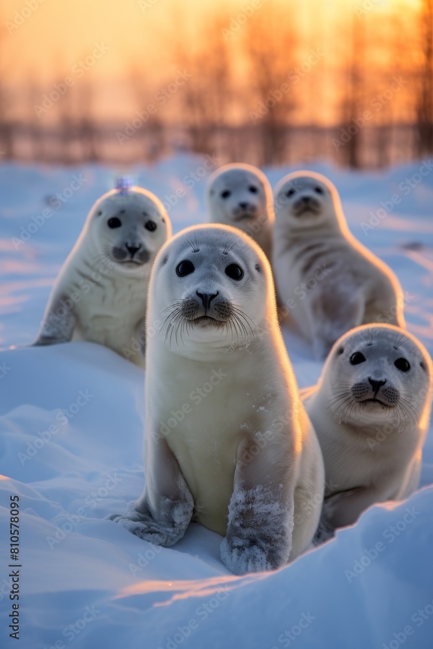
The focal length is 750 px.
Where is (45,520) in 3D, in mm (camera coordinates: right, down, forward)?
(-554, 635, 2422)

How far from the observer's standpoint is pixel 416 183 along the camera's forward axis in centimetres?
1504

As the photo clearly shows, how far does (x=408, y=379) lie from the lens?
3207 millimetres

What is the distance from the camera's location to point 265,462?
2.47 meters

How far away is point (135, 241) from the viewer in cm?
472

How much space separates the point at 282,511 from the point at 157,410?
547 mm

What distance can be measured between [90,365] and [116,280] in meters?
0.66

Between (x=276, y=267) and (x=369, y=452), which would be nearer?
(x=369, y=452)

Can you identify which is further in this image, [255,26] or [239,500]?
[255,26]

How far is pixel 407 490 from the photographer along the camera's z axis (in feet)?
11.1

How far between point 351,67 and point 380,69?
2.74 ft

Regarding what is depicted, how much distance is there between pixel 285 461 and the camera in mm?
2492

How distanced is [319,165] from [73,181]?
17.8 feet

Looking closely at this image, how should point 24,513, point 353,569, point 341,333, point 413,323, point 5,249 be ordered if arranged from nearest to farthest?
point 353,569, point 24,513, point 341,333, point 413,323, point 5,249

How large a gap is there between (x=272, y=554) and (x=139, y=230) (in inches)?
110

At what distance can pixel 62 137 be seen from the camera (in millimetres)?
28516

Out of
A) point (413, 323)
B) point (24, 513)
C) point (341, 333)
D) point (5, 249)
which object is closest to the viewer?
point (24, 513)

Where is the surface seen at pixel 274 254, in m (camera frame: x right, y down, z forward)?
(0.50, -0.60, 6.37)

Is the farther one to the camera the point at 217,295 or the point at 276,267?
the point at 276,267

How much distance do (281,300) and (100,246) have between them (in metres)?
1.96

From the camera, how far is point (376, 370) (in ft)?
10.3

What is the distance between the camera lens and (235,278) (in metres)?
2.57

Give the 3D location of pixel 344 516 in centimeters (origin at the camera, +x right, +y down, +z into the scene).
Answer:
(54, 81, 312)
